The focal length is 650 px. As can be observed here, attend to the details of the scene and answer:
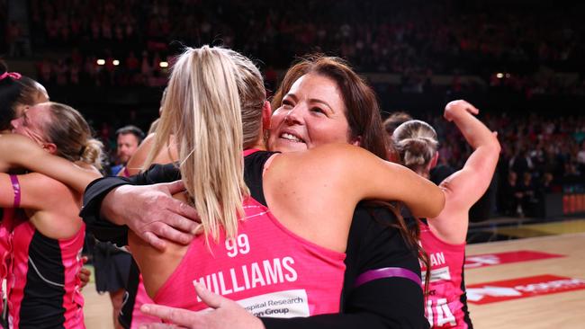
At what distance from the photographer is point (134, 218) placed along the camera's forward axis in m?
1.34

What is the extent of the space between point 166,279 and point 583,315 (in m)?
4.93

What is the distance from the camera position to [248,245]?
1260 millimetres

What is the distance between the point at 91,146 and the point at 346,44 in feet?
46.4

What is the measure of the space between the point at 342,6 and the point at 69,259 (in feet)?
55.3

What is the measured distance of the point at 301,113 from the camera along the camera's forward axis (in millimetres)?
1687

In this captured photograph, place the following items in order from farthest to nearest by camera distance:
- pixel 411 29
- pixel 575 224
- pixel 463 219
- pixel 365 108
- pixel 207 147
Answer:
pixel 411 29
pixel 575 224
pixel 463 219
pixel 365 108
pixel 207 147

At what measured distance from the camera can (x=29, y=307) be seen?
8.09 feet

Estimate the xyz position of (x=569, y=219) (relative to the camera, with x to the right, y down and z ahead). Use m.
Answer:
(4.91, 0.98, 11.51)

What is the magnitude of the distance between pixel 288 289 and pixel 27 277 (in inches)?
63.4

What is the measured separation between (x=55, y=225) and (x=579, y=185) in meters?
11.9

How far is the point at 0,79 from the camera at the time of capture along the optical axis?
2.65 meters

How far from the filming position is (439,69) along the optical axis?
1709cm

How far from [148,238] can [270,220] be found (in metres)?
0.25

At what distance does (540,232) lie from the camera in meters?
9.98

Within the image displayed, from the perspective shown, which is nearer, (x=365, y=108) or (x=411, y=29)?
(x=365, y=108)

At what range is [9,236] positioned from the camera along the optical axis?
2.52 metres

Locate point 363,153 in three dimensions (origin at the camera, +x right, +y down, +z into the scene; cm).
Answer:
(15, -2, 135)

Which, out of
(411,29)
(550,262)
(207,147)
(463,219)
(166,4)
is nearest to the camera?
(207,147)

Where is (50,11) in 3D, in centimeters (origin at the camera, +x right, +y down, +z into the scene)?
(-486, -309, 1305)

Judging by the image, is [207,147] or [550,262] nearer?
[207,147]

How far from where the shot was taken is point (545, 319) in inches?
206

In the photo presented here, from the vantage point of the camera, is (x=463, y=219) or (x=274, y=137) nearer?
(x=274, y=137)
